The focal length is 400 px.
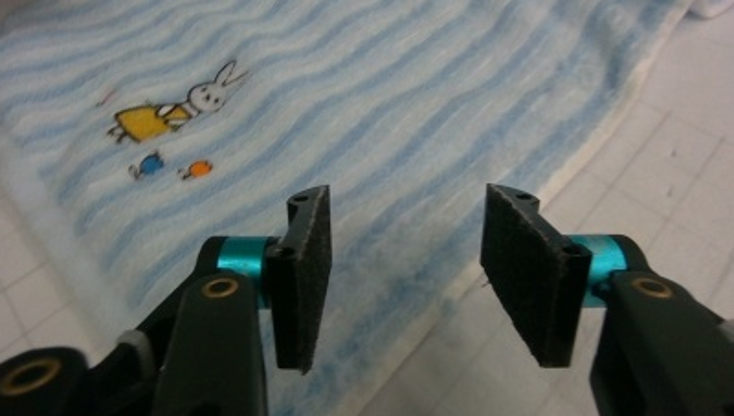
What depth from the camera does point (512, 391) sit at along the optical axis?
105 millimetres

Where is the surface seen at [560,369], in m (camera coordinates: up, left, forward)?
(-0.043, -0.052, 0.107)

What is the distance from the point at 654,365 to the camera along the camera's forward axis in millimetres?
55

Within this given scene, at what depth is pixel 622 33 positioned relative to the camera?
182mm

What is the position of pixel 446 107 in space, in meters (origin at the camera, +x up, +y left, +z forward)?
(0.041, -0.032, 0.160)

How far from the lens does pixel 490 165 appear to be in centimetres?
14.4

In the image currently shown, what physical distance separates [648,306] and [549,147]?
0.095 m

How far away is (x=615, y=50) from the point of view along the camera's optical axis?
0.576 feet

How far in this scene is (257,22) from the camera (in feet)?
0.638

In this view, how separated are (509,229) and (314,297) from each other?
4.6 cm

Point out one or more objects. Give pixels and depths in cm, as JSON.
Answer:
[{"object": "towel", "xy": [391, 85], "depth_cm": 16.8}]

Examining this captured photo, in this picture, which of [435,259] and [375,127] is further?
[375,127]

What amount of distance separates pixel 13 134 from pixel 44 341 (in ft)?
0.314

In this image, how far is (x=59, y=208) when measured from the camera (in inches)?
5.52

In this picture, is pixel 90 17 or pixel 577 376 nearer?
pixel 577 376

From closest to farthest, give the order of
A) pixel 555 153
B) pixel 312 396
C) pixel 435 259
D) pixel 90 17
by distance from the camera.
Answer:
pixel 312 396 → pixel 435 259 → pixel 555 153 → pixel 90 17

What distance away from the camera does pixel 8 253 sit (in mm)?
131

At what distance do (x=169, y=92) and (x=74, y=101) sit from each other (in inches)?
1.62
